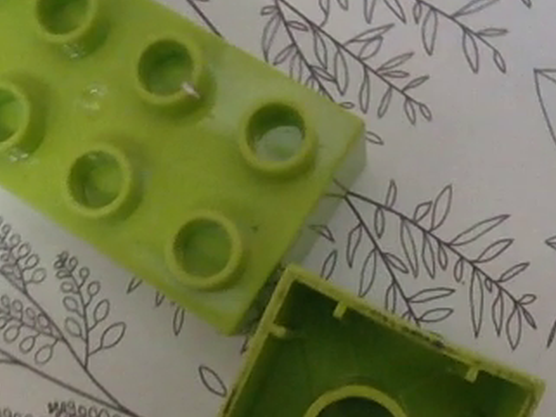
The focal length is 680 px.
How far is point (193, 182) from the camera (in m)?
0.084
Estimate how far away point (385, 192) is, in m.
0.100
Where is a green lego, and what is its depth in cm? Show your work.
Location: (149, 135)
Edges: (46, 215), (176, 12)
Apparent size = √((176 - 46)² + (215 - 12)²) = 241 px
Physical size ≈ 3.1 cm
Distance = focal length · physical size / apparent size = 680 · 3.1 / 241 = 8.7 cm
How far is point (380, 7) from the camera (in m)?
0.102
